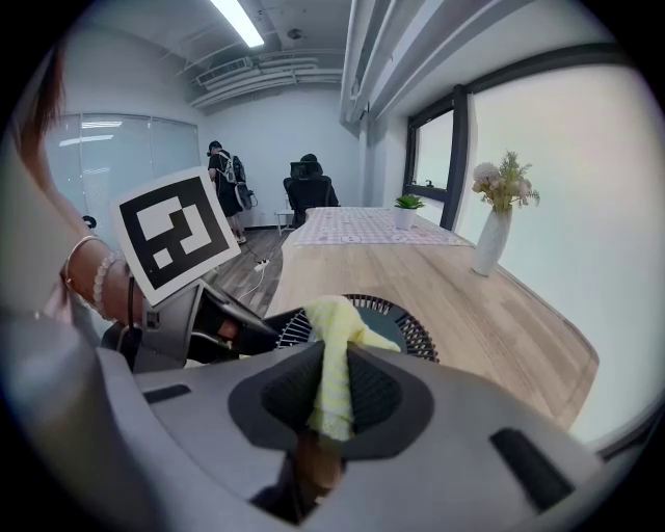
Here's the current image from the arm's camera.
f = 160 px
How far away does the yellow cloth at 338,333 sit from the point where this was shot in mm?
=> roughly 104 mm
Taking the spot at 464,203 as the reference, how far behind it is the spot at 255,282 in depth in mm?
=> roughly 665 mm
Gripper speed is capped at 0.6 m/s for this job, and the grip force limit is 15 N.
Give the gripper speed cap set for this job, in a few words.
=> 0.6 m/s
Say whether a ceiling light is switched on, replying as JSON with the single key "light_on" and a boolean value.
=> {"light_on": true}
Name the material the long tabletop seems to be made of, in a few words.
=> Light wood or wood laminate
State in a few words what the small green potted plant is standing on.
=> The patterned cloth on the table
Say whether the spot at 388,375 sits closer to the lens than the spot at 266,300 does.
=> yes
